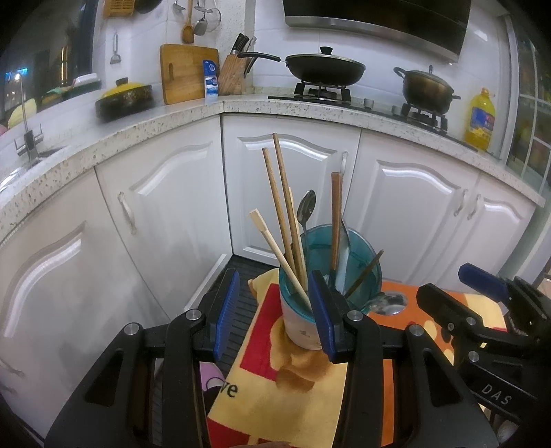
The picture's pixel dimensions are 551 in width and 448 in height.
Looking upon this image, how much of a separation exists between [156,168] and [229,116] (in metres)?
0.320

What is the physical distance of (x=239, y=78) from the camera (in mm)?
829

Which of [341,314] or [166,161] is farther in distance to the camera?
[166,161]

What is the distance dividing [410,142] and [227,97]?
2.362ft

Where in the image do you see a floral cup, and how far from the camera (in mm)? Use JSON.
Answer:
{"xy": [300, 332], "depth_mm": 231}

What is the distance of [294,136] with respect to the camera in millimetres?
608

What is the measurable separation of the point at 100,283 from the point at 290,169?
24.85 inches

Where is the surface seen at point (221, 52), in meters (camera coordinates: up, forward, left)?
(0.918, 0.825, 0.268)

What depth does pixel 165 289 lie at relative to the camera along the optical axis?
0.574 m

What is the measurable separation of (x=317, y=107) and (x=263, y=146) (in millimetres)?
224

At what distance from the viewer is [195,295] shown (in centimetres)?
76.1

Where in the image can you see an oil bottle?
(480, 118)

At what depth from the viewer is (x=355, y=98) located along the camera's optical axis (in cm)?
91.5

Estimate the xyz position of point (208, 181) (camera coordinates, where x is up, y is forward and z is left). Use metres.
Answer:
(0.150, 0.686, 0.217)

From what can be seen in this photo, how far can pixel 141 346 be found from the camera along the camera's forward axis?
0.060 meters

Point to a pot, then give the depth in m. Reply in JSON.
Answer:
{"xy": [427, 88], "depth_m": 0.509}

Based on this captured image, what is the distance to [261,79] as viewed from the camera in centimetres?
100.1

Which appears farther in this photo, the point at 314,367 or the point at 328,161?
the point at 328,161

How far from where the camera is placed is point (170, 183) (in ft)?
1.675

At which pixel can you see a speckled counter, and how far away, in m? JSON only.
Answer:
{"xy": [241, 110], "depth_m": 0.584}

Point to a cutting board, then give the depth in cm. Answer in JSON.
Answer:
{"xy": [186, 72], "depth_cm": 68.7}

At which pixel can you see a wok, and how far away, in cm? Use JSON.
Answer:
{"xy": [325, 67], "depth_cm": 58.2}

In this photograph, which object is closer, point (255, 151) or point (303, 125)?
point (303, 125)
